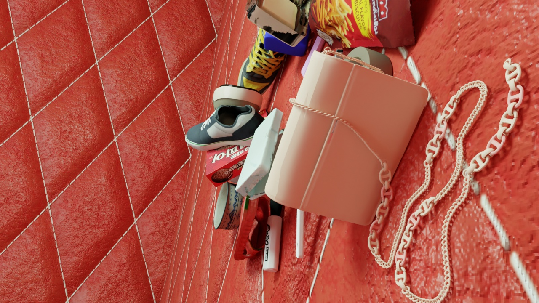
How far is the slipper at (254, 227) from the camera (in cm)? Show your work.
Opposite edges: (258, 197), (247, 258)
Physical size across the view ≈ 11.1 cm
Size in pixels = √((258 - 247)² + (258 - 197)²) = 62 px
Focal length ≈ 390 px
Distance = focal length · physical size / size in pixels = 390 · 11.1 / 62 = 69.8 cm
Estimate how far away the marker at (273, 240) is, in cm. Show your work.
Opposite edges: (276, 202), (270, 271)
Physical size across the view ≈ 11.6 cm
Size in pixels = √((276 - 270)² + (271 - 202)²) = 69 px
Distance = focal length · physical size / size in pixels = 390 · 11.6 / 69 = 65.6 cm
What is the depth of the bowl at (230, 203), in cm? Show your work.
Opposite edges: (230, 183), (223, 229)
Physical size across the view ≈ 10.9 cm
Size in pixels = √((230 - 223)² + (229 - 183)²) = 47 px
Distance = focal length · physical size / size in pixels = 390 · 10.9 / 47 = 90.4 cm
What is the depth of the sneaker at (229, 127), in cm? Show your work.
Opposite edges: (187, 131), (261, 122)
Physical size across the view ≈ 15.4 cm
Size in pixels = √((261 - 187)² + (131 - 122)²) = 75 px
Distance = focal length · physical size / size in pixels = 390 · 15.4 / 75 = 80.1 cm
